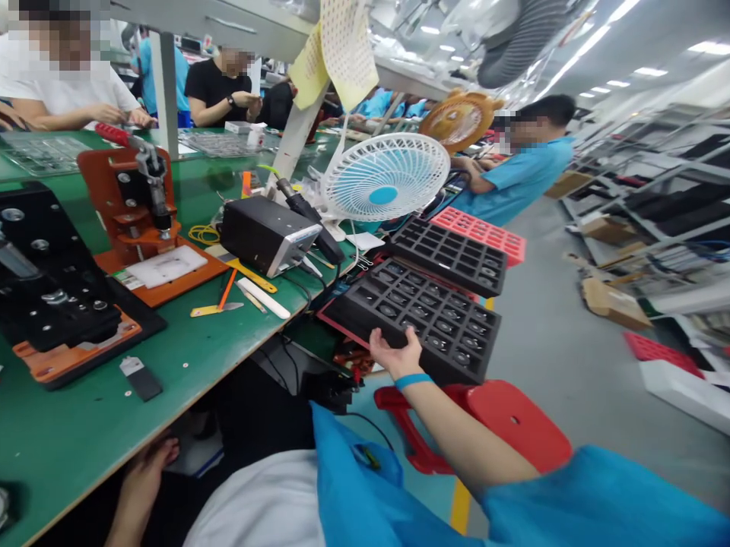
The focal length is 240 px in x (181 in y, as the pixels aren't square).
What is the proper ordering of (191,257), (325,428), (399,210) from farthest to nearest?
(399,210)
(325,428)
(191,257)

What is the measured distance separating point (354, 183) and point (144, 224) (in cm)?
37.7

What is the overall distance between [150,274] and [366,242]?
1.785 feet

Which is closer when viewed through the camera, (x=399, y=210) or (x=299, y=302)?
(x=299, y=302)

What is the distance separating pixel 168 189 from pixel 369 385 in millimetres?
1317

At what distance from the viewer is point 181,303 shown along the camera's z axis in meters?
0.298

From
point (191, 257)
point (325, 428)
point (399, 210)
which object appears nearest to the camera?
point (191, 257)

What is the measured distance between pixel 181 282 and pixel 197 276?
0.030m

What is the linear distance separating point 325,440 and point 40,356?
0.436 m

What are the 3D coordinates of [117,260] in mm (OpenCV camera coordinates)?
(-377, -29, 261)

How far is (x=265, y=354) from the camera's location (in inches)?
40.23

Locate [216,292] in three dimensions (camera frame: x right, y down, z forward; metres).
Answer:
(-0.239, 0.044, 0.348)

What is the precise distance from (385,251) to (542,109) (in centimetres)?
130.4

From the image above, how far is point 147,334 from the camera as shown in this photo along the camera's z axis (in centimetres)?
23.9

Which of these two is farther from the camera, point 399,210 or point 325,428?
point 399,210

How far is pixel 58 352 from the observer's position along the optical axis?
0.517ft

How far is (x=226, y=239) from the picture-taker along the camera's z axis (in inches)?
16.23

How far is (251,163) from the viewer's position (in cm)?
99.2

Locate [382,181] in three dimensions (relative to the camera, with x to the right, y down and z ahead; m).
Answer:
(0.026, -0.219, 0.474)

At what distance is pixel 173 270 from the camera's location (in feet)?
1.019

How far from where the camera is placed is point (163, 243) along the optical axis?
0.865ft

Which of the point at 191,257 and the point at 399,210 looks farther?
the point at 399,210

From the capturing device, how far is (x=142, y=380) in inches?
8.13
